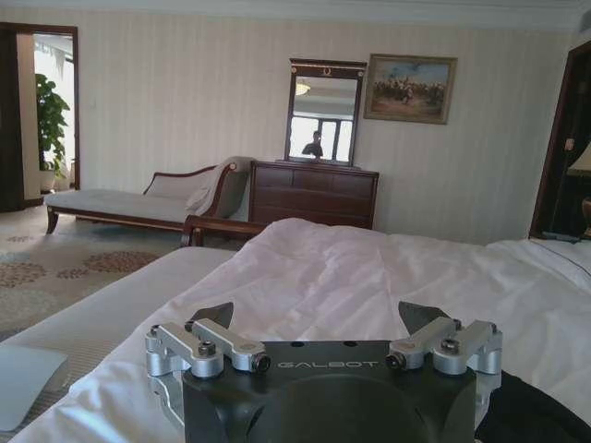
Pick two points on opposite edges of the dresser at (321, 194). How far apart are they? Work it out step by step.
Real size ≈ 111.4 cm
Edges: (251, 191), (375, 197)
Size in pixels = √((375 − 251)² + (197 − 191)²) = 124 px
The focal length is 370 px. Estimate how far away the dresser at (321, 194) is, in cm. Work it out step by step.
Distance = focal length × real size / size in pixels = 370 × 111.4 / 124 = 332.4 cm
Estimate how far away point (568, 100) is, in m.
3.12
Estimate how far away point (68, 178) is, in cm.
467.9
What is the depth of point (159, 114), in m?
3.78
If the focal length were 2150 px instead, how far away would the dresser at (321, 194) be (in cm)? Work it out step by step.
Distance = focal length × real size / size in pixels = 2150 × 111.4 / 124 = 1931.5 cm
